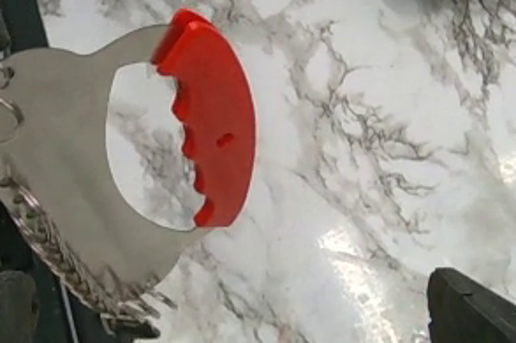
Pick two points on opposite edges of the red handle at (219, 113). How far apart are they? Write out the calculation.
True size: about 2.5 cm
Endpoints: (183, 123), (253, 104)
Apparent size = sqrt((253 - 183)^2 + (123 - 104)^2) = 73 px
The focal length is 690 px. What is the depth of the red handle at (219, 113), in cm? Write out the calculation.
Depth = focal length * true size / apparent size = 690 * 2.5 / 73 = 23.6 cm
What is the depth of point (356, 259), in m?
0.437
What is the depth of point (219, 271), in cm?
45.2
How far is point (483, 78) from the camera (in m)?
0.489
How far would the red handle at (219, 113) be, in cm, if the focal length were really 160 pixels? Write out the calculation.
Depth = focal length * true size / apparent size = 160 * 2.5 / 73 = 5.5 cm
